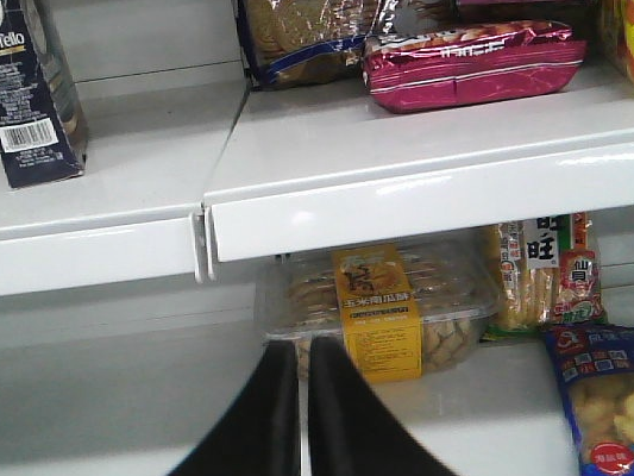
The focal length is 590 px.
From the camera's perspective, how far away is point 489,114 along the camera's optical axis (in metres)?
0.337

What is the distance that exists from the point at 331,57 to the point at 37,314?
0.487 metres

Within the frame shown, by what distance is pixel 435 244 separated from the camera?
26.01 inches

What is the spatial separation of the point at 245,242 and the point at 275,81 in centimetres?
25.8

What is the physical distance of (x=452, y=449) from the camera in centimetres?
50.9

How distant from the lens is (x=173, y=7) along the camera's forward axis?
571 millimetres

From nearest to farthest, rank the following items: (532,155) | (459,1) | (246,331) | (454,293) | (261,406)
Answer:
(261,406)
(532,155)
(459,1)
(454,293)
(246,331)

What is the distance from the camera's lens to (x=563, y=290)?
611 millimetres

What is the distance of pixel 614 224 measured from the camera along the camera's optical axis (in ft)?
2.205

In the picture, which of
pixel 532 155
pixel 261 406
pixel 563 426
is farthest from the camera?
pixel 563 426

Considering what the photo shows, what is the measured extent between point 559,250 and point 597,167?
357mm

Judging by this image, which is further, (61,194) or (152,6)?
(152,6)

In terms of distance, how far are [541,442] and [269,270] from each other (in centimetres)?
32.0

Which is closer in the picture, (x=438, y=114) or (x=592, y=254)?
(x=438, y=114)

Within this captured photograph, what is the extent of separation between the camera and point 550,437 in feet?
1.673

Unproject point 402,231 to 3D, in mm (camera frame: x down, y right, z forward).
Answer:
(-3, 40, 279)

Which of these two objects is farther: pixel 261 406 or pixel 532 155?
pixel 532 155

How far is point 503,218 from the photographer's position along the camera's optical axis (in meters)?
0.277

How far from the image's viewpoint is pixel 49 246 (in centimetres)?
29.5

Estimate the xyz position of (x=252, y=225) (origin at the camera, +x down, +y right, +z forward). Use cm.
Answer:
(-0.6, -3.1, 28.2)

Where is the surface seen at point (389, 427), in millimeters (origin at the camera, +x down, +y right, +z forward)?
(27, 10, 85)

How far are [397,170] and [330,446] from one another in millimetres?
211

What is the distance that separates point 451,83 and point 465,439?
318mm
